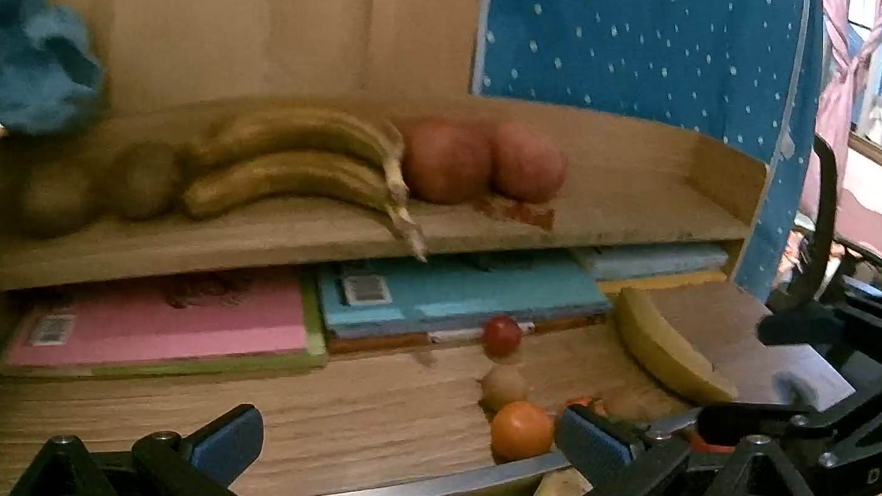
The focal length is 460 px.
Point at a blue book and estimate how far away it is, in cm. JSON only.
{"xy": [452, 291], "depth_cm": 31.4}
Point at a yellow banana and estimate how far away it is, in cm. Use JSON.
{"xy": [659, 350], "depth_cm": 27.4}
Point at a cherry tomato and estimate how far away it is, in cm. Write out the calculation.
Pixel: (503, 336)
Edges: (483, 336), (521, 336)
Apparent span = 521 - 483 = 38 px
True span ≈ 2.5 cm
Depth = focal length × true span / apparent span = 460 × 2.5 / 38 = 30.3 cm
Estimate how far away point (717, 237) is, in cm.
37.2
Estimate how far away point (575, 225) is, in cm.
32.7
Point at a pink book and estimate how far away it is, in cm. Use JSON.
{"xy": [223, 313], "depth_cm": 27.6}
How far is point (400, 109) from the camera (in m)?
0.328
